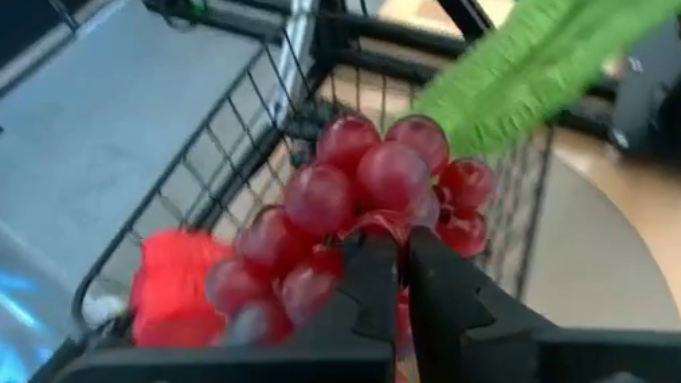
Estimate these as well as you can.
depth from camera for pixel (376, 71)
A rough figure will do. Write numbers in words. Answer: Four hundred seventy-seven millimetres
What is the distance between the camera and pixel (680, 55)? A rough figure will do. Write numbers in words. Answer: Four hundred sixteen millimetres
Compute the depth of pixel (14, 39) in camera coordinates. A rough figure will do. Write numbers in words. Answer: One thousand seven hundred twenty-two millimetres
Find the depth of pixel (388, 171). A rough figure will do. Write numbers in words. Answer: One hundred thirteen millimetres
